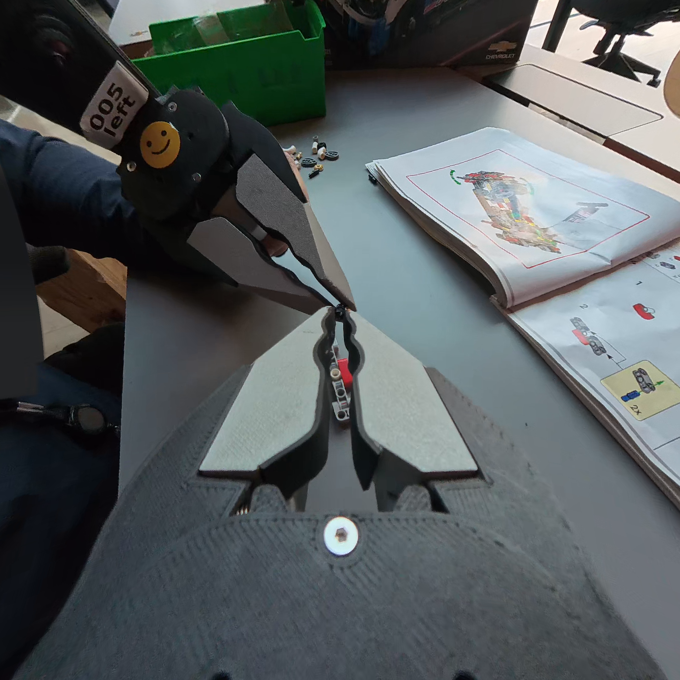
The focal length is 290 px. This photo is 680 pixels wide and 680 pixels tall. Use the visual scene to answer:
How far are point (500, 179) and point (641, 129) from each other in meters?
0.228

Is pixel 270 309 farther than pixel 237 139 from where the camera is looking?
Yes

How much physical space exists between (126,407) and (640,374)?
0.372m

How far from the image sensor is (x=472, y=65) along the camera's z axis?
1.718 feet

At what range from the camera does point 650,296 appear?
0.226 m

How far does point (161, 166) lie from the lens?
162 millimetres

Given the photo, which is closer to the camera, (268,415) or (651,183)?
(268,415)

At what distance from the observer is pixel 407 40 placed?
51.8 cm

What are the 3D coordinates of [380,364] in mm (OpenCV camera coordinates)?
(14, 8, 97)

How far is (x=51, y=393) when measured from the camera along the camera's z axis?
0.260 meters

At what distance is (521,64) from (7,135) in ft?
2.430

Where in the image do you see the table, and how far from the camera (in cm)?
(423,257), 28.1 cm

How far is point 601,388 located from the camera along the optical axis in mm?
191

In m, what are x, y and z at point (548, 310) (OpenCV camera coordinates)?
(0.169, -0.024, 0.231)

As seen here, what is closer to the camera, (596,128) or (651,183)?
(651,183)

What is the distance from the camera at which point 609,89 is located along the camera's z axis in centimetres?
43.1

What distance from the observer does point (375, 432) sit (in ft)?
0.241

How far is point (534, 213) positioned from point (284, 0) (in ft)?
1.927
